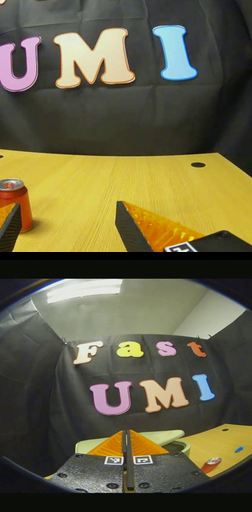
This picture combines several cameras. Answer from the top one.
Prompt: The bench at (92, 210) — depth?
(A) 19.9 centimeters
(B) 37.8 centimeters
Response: B

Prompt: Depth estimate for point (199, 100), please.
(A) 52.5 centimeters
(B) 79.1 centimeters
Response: B

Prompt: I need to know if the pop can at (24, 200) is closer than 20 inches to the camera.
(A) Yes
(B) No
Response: A

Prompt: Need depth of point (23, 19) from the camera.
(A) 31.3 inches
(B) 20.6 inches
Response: A

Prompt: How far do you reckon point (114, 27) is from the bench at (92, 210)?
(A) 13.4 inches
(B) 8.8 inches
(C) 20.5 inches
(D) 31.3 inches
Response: D

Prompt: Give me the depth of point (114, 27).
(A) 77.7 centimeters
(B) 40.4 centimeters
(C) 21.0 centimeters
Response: A

